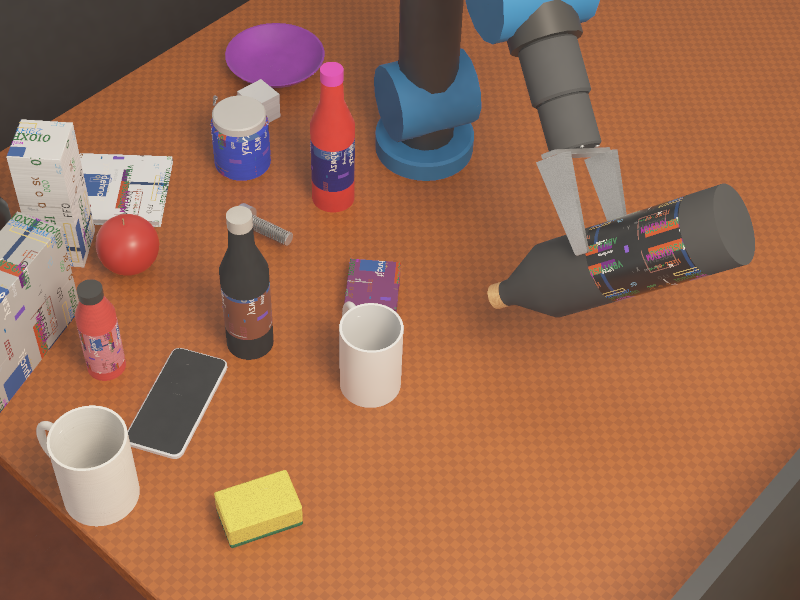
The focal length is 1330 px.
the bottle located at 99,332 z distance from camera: 1.6 m.
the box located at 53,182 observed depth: 1.7 m.
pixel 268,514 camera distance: 1.5 m.
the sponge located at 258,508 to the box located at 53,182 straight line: 0.5 m.
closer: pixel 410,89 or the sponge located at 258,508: The sponge located at 258,508.
